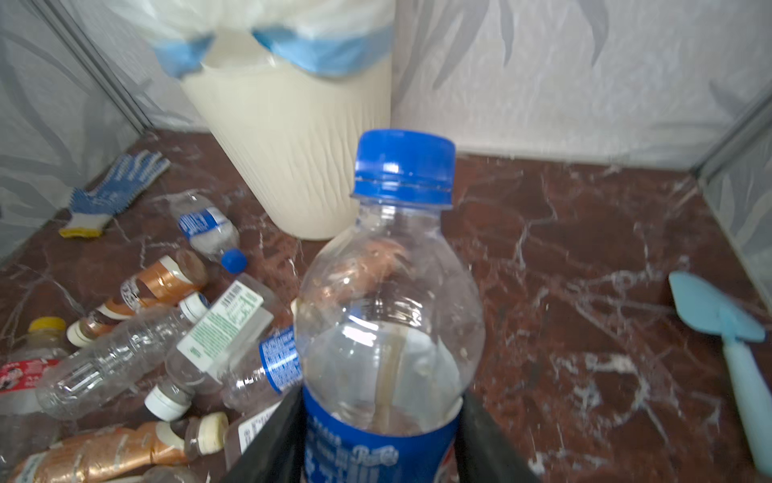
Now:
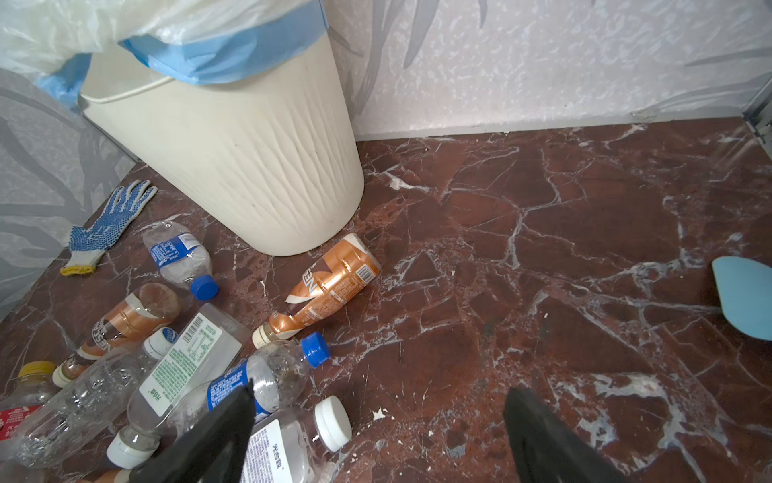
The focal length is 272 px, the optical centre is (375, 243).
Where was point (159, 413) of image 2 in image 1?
[202, 369]
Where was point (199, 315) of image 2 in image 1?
[237, 284]
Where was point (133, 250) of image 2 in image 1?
[145, 219]
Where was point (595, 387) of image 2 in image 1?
[585, 363]
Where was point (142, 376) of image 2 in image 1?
[178, 335]
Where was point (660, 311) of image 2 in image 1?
[632, 309]
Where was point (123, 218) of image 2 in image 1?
[133, 187]
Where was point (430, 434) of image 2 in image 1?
hidden
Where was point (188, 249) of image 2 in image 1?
[217, 222]
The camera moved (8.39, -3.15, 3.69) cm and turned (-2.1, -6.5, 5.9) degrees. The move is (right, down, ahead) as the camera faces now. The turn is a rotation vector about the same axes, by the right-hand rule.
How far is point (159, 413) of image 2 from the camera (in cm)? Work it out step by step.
In image 1: (202, 369)
Lens distortion: small, but non-square pixels can throw off triangulation
Depth ≈ 28.1 cm
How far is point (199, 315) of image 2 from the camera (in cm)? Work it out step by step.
In image 1: (237, 284)
Lens distortion: small
With the camera's turn undone = (237, 284) rotated by (2.1, 6.5, -5.9) degrees = (279, 284)
Shift in x = 279 - 199 = 80 px
Pixels from centre = 279 - 375 = -96 px
Depth = (focal length × move right - pixels from centre × move ahead) / shift = (272 × 8.39 - (-96) × 3.69) / 80 = (2282.08 - (-354.24)) / 80 = 2636.32 / 80 = 33.0 cm
